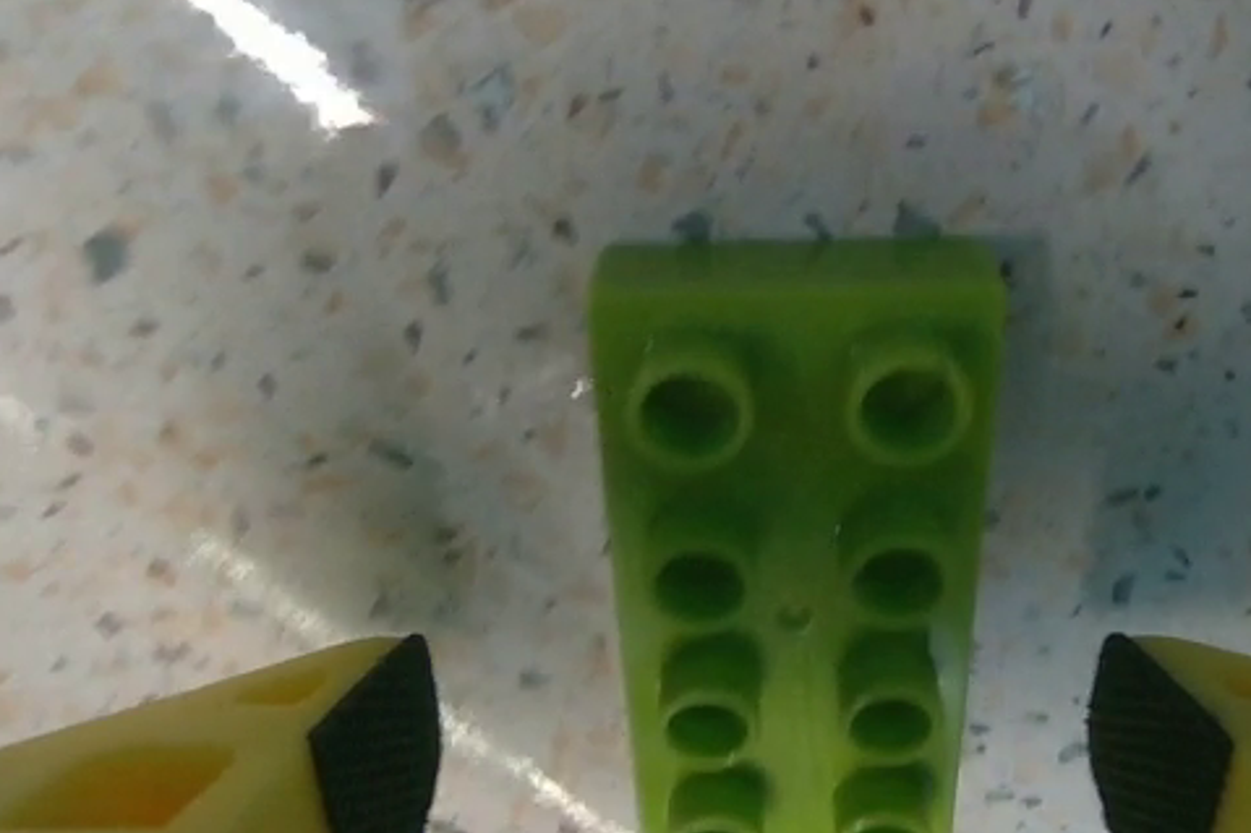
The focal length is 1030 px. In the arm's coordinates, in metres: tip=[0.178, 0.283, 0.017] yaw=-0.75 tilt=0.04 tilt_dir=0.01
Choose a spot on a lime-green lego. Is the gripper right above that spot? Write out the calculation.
Lime-green lego: pixel (797, 560)
Where the gripper would land: (763, 687)
Gap right in the image ≈ 0.003 m
Gap up in the image ≈ 0.016 m
Image right, in the arm's axes = (cos(yaw), sin(yaw)) = (cos(-0.75), sin(-0.75)) = (0.732, -0.682)
Image up, in the arm's axes = (-sin(yaw), cos(yaw)) = (0.682, 0.732)
Move = gap right × image right + gap up × image up = 0.003 × (0.732, -0.682) + 0.016 × (0.682, 0.732) = (0.013, 0.010) m
New position = tip + move = (0.178, 0.283) + (0.013, 0.010) = (0.191, 0.293) m
Length of the move = √(0.013² + 0.010²) = 0.016 m
Lined up (within 0.02 m)? 0.016 < 0.02, so yes
